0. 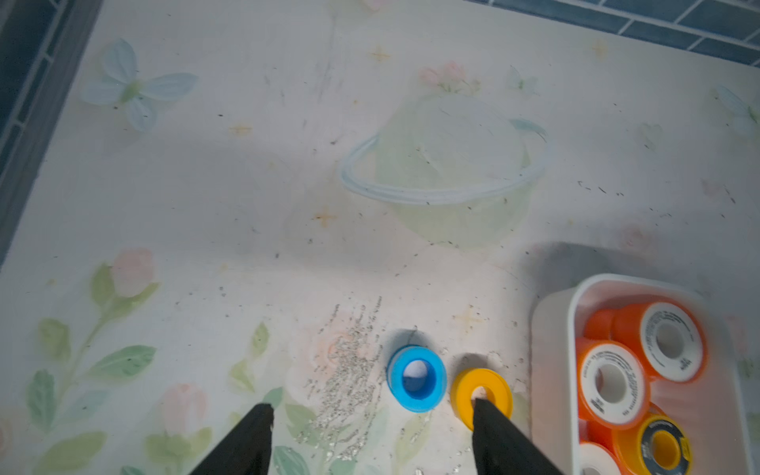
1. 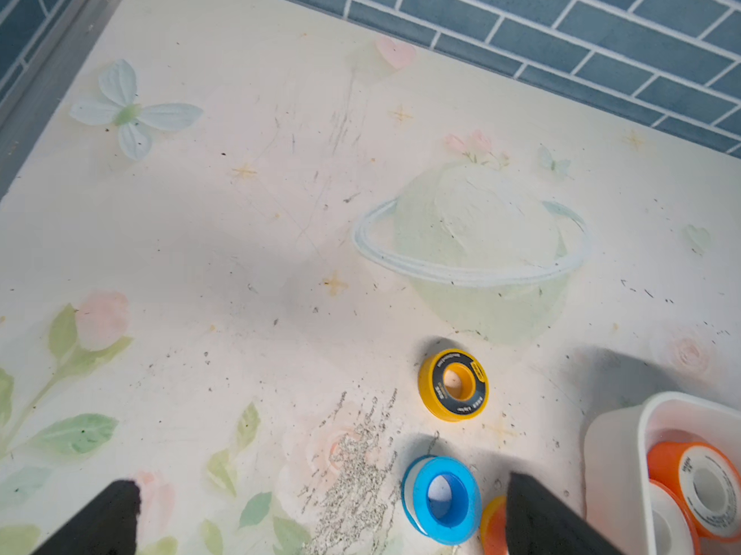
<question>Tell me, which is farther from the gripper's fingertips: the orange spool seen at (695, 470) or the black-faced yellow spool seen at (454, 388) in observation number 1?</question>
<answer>the orange spool</answer>
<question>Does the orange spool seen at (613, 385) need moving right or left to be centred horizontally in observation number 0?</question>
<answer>left</answer>
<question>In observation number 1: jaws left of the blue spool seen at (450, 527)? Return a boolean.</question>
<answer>true</answer>
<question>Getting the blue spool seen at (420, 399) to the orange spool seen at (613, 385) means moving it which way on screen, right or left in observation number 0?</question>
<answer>right</answer>
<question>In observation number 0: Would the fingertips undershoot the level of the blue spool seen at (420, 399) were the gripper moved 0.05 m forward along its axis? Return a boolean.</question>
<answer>true</answer>
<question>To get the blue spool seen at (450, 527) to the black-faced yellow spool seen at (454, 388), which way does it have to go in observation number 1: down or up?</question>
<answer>up</answer>
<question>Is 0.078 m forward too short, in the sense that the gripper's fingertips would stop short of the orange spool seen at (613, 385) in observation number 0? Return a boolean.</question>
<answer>true</answer>
